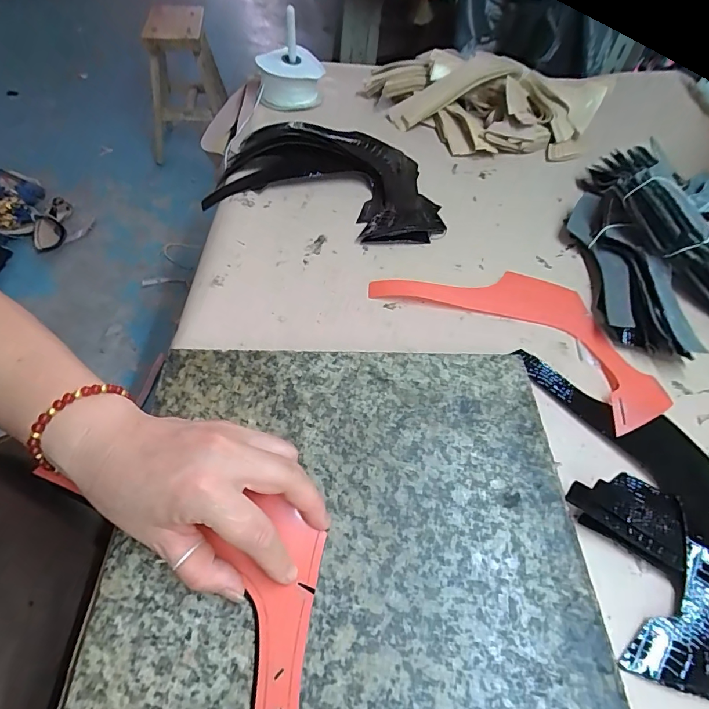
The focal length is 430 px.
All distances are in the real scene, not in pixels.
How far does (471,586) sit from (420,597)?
0.108 feet

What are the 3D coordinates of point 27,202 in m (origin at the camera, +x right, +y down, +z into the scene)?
(-1.123, -0.521, 1.478)

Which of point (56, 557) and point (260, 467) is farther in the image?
point (56, 557)

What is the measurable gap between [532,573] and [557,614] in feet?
0.080

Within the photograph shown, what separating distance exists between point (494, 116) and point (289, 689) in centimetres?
69.4

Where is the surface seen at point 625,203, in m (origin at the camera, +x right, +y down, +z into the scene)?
(0.283, -0.157, 0.448)

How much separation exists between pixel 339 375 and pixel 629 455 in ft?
0.789

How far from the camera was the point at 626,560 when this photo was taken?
29.9 centimetres

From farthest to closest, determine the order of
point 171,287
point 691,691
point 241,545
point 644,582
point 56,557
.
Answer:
point 171,287
point 56,557
point 644,582
point 691,691
point 241,545

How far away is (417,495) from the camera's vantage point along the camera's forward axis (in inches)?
11.62

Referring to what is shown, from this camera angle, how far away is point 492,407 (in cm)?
34.0

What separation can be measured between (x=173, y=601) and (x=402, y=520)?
0.146 metres

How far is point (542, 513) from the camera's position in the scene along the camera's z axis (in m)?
0.293

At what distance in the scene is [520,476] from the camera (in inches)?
12.14

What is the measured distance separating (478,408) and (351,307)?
16.0cm

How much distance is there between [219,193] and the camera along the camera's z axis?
0.518 m

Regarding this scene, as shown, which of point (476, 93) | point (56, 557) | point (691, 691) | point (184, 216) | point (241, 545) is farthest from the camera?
point (184, 216)

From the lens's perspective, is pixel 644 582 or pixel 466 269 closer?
pixel 644 582

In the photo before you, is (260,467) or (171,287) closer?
(260,467)

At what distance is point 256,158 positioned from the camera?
0.552m

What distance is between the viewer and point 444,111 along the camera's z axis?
62.0 centimetres

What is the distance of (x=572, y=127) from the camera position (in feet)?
2.064

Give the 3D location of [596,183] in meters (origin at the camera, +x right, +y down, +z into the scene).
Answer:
(0.312, -0.222, 0.556)
